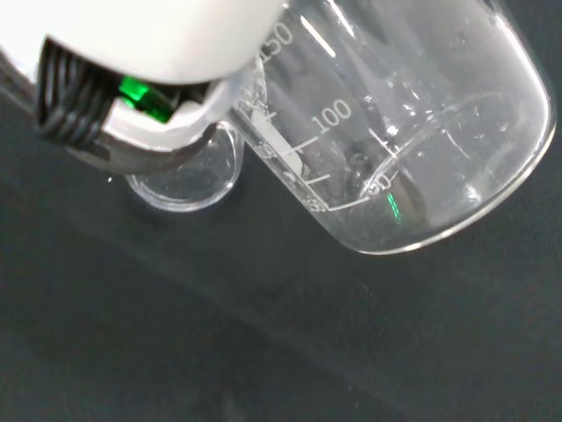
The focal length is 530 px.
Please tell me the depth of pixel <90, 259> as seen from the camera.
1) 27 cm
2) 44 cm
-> 1
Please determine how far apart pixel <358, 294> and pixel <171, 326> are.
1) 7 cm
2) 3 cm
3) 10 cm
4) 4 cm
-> 3
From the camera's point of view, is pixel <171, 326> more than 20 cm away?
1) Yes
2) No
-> 1
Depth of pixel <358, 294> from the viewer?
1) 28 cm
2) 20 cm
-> 1
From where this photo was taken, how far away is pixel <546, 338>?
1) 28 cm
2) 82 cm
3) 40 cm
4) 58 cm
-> 1
